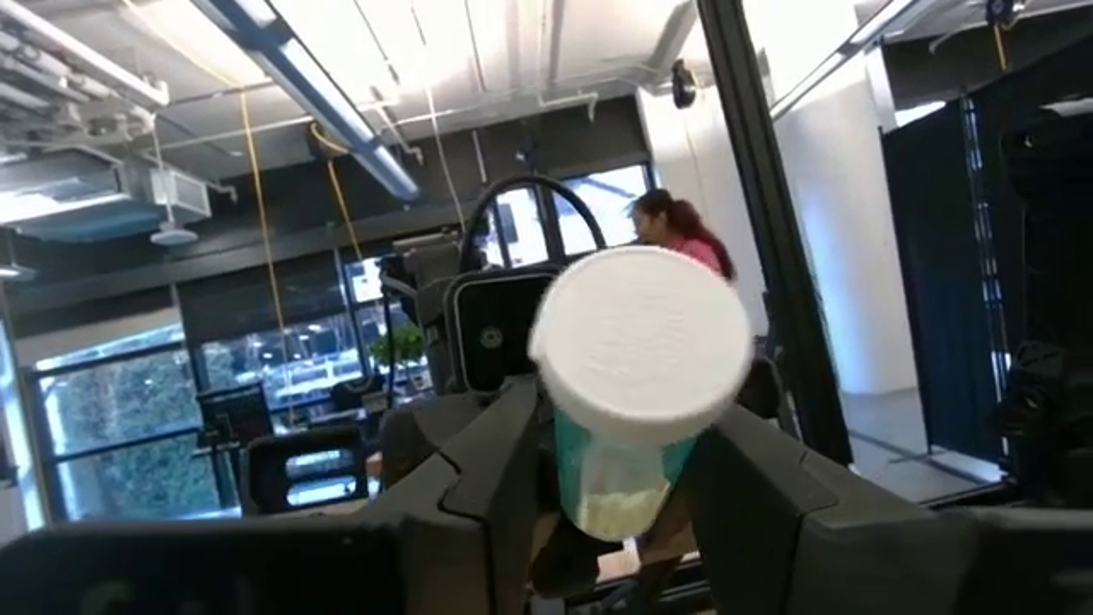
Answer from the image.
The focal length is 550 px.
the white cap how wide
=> Approximately 2.4 cm.
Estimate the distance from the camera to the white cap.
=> Approximately 6.1 cm.
